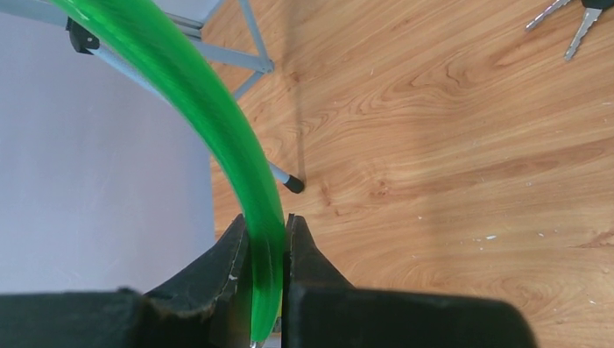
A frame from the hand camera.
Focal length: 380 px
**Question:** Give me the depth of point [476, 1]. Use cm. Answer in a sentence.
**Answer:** Seen from the camera, point [476, 1] lies at a depth of 35.1 centimetres.

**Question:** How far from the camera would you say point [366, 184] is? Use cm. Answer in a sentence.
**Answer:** Point [366, 184] has a depth from the camera of 43.8 centimetres.

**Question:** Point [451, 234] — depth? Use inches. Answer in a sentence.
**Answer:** The camera is separated from point [451, 234] by 14.1 inches.

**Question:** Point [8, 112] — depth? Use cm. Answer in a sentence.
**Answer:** The range from the camera to point [8, 112] is 58.7 centimetres.

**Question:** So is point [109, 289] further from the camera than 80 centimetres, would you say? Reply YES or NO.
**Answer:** NO

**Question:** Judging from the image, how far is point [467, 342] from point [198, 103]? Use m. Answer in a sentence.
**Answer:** distance from point [467, 342] to point [198, 103] is roughly 0.066 metres

